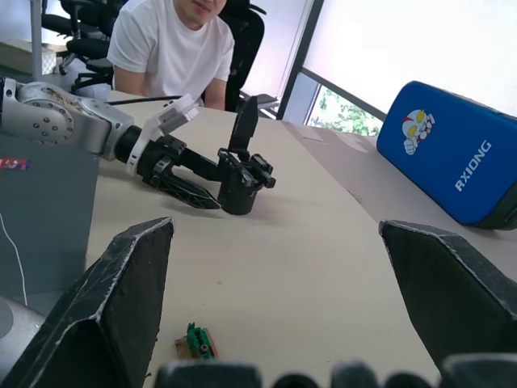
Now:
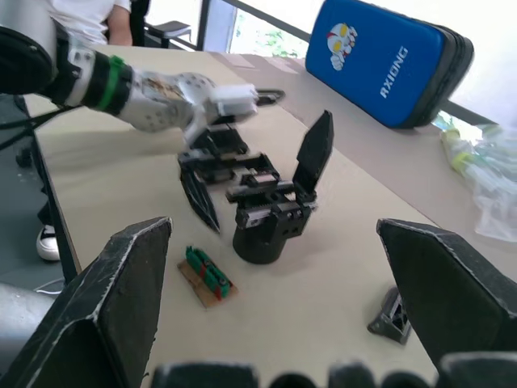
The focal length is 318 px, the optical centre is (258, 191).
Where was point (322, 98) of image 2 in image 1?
[388, 180]
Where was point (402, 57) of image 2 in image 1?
[484, 151]
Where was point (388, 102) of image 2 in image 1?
[464, 196]
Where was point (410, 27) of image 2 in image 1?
[497, 121]
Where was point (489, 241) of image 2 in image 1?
out of view
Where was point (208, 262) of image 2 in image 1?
[204, 347]
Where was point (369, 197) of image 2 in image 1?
hidden
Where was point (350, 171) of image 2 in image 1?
hidden
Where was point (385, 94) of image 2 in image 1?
[461, 188]
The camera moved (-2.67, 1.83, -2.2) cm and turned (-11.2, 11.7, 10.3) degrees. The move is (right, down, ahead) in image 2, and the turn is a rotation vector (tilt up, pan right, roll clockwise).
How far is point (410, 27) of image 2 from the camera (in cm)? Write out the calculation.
In image 1: (497, 121)
Lens distortion: small
Corrected for the turn = (497, 121) rotated by (11.2, -11.7, -10.3) degrees = (401, 30)
Parallax in x = 401 − 410 = -9 px, too small to triangulate
Depth ≈ 59.1 cm
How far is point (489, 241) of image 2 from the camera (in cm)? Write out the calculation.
In image 1: out of view, so can't triangulate
Depth ≈ 39.8 cm
